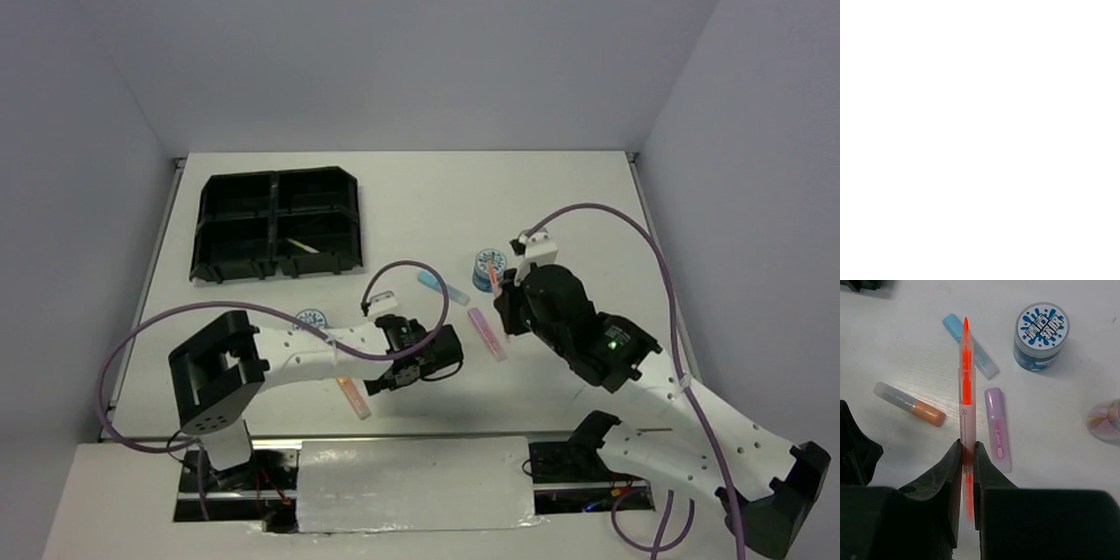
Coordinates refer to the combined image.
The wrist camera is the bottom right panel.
> Determine whether the orange cap located at (927, 412) is positioned at a distance of less than 40 centimeters from the camera.
yes
> Depth to the purple marker located at (997, 429), please. Use centimeters.
Estimated at 31.6 centimeters.
> the blue marker located at (985, 361) vs the blue tub located at (1040, 335), which is further away
The blue marker is further.
